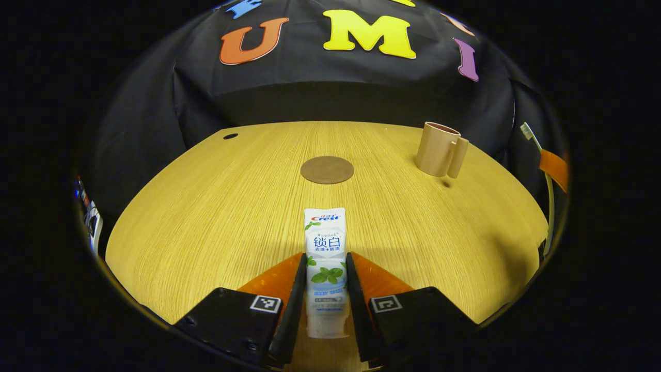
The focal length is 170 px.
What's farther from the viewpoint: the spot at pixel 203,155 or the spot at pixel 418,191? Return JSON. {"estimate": "spot at pixel 203,155"}
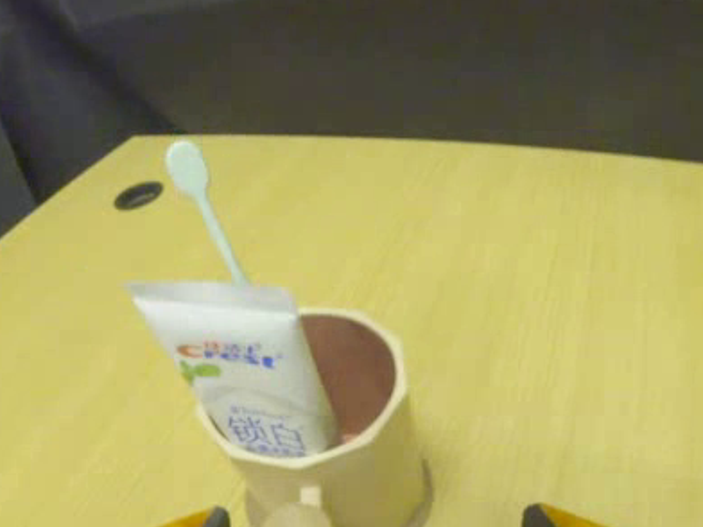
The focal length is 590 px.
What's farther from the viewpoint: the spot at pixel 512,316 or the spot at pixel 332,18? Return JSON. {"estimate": "spot at pixel 332,18"}
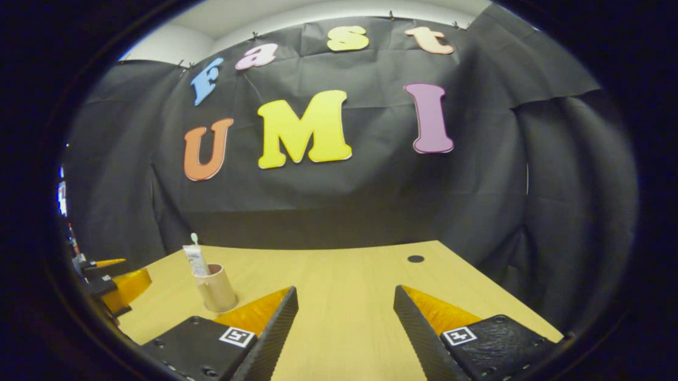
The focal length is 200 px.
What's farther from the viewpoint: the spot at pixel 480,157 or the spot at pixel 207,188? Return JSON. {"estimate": "spot at pixel 207,188"}
